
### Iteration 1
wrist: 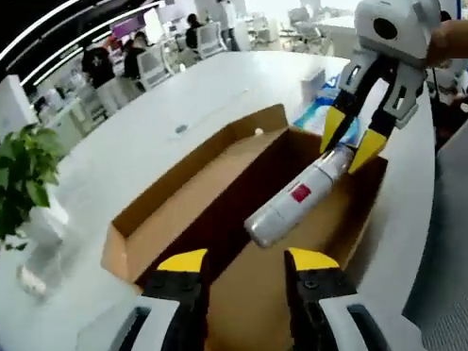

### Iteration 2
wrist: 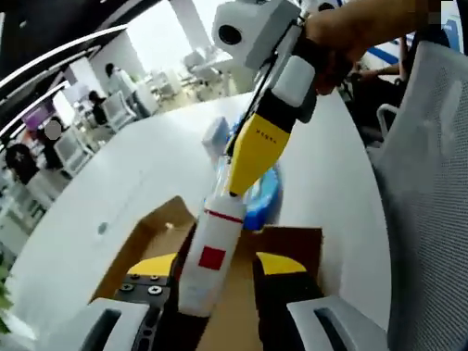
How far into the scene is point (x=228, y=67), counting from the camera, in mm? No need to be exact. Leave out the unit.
2037

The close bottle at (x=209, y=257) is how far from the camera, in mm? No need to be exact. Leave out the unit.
115

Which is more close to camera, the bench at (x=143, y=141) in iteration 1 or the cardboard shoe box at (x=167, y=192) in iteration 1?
cardboard shoe box

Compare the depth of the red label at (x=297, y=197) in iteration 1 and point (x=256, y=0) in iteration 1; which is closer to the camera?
red label at (x=297, y=197) in iteration 1

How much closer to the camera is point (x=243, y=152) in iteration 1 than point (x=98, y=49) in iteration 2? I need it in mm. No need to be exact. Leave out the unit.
3660

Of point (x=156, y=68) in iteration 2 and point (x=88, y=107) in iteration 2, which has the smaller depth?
point (x=88, y=107) in iteration 2

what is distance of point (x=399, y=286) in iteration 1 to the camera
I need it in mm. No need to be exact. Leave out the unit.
160

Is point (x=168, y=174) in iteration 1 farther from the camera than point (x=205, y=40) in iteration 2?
no

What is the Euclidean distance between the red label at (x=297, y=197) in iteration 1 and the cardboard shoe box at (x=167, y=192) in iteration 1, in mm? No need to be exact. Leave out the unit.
254

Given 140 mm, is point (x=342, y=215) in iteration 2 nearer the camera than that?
no

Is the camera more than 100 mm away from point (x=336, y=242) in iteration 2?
yes

